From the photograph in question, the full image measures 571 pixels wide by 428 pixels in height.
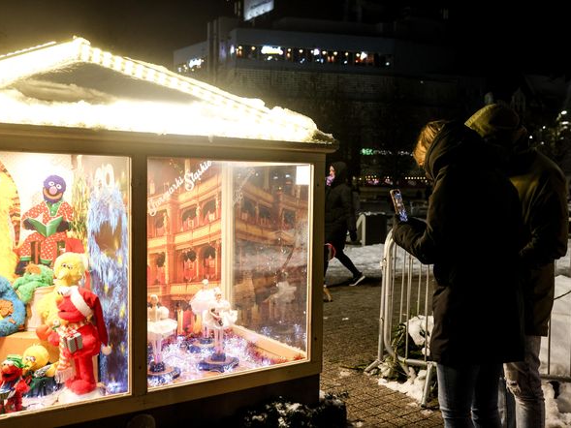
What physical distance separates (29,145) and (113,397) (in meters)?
1.63

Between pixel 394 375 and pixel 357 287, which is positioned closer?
pixel 394 375

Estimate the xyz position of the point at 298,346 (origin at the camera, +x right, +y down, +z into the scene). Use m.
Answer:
(0.10, 1.05, 4.62)

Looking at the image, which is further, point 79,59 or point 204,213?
point 204,213

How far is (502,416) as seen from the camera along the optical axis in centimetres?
419

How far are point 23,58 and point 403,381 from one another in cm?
429

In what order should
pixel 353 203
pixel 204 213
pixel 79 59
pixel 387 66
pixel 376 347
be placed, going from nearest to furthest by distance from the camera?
pixel 79 59 → pixel 204 213 → pixel 376 347 → pixel 353 203 → pixel 387 66

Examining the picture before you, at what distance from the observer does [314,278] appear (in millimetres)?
4488

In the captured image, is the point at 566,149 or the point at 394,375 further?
the point at 566,149

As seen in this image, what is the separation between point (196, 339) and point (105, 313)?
952mm

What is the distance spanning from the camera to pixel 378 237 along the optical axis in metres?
16.5

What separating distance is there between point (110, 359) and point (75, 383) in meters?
0.26

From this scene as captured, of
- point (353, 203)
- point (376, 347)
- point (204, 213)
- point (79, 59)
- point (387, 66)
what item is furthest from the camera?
point (387, 66)

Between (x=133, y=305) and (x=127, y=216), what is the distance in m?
0.58

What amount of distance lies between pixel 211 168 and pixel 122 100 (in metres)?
0.98

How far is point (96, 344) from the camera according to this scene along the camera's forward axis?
4.07 m

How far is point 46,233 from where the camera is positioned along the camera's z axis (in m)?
4.49

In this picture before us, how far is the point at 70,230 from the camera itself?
4.47m

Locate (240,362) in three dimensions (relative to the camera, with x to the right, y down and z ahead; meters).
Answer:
(-0.35, 1.16, 4.54)

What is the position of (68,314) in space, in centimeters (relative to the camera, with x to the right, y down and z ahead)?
(-149, 69, 404)

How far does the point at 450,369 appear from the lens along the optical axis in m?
2.99

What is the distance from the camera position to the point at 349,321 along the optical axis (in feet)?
26.9

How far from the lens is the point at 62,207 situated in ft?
14.7
